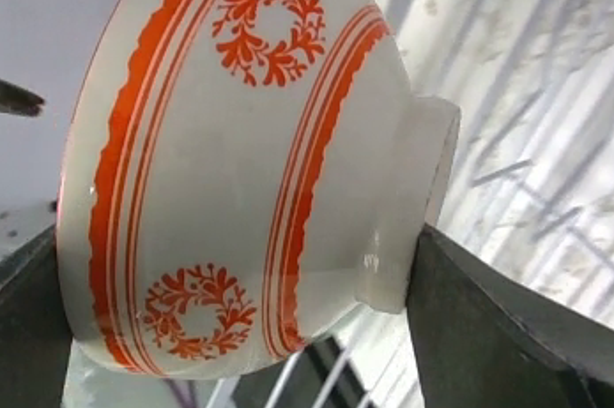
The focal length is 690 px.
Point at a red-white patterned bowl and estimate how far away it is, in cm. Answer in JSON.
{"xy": [257, 163], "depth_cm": 12.3}
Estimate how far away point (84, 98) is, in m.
0.120
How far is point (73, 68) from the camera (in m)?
0.814
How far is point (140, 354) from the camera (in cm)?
13.5
